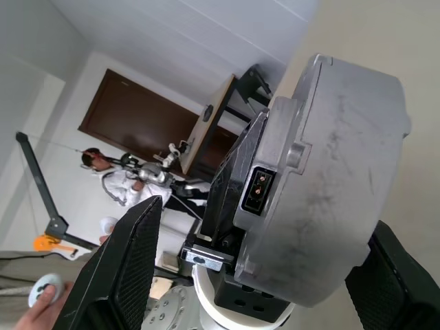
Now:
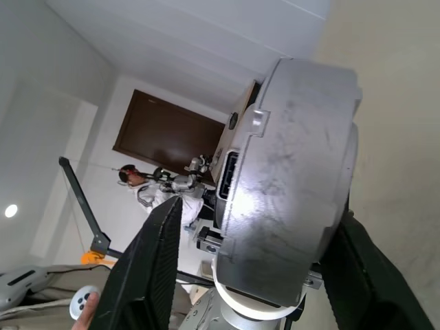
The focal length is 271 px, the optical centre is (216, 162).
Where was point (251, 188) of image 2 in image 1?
moved
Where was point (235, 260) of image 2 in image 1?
moved
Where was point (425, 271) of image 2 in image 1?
hidden
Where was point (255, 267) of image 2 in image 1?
moved
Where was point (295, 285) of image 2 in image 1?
moved
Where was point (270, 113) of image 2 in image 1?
moved
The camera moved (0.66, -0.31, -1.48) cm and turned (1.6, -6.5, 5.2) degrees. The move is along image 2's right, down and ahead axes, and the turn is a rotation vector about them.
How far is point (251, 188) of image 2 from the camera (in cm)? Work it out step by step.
In image 1: it moved, so can't triangulate
Depth by eye ~ 7.7 cm
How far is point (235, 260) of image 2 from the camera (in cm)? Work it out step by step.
In image 1: it moved, so can't triangulate
Depth by eye ~ 8.2 cm
